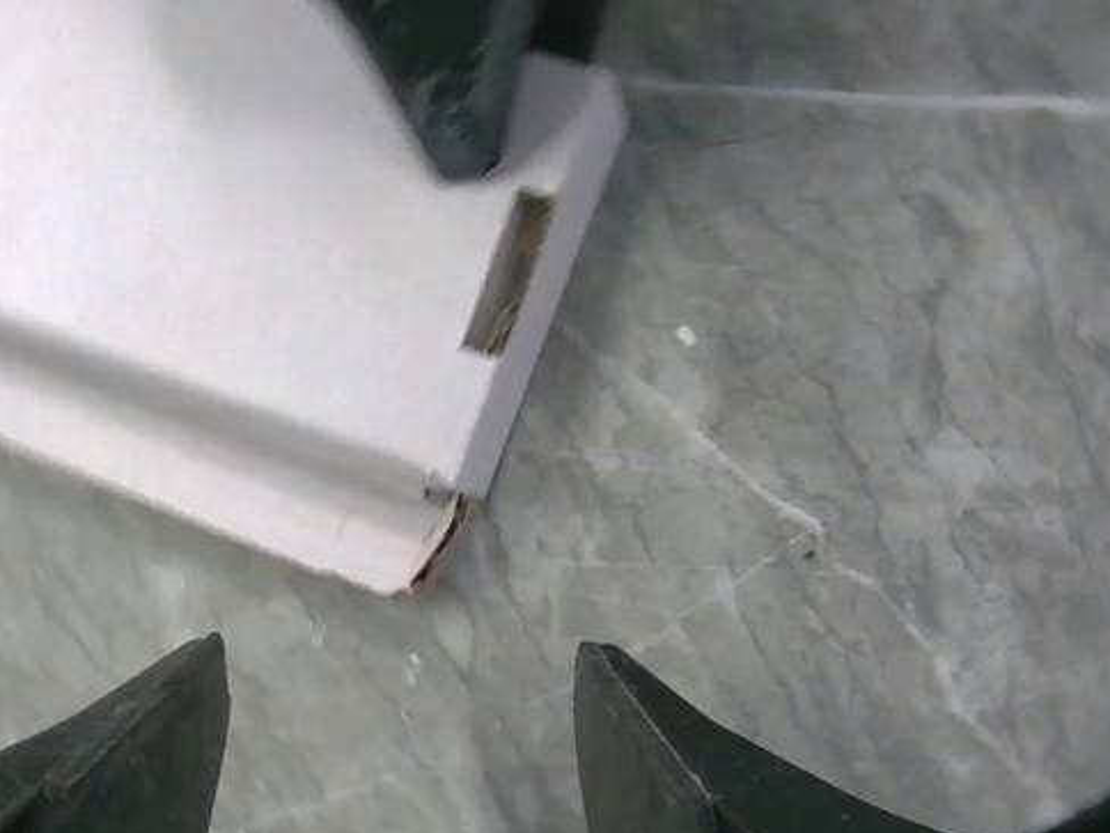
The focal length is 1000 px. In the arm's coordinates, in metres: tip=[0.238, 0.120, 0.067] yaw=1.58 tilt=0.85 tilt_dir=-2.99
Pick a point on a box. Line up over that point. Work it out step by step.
Box: at (193, 297)
Spot straight below the gripper: (458, 626)
Offset right in the image ≈ -0.046 m
Offset up in the image ≈ 0.064 m
Image right, in the arm's axes = (cos(yaw), sin(yaw)) = (cos(1.58), sin(1.58)) = (-0.009, 1.000)
Image up, in the arm's axes = (-sin(yaw), cos(yaw)) = (-1.000, -0.009)
Move = offset right × image right + offset up × image up = -0.046 × (-0.009, 1.000) + 0.064 × (-1.000, -0.009) = (-0.064, -0.047) m
Target = tip + move = (0.238, 0.120) + (-0.064, -0.047) = (0.174, 0.073) m
Distance to move = √((-0.064)² + (-0.047)²) = 0.079 m
Lined up already (within 0.02 m)? 0.079 ≥ 0.02, so no
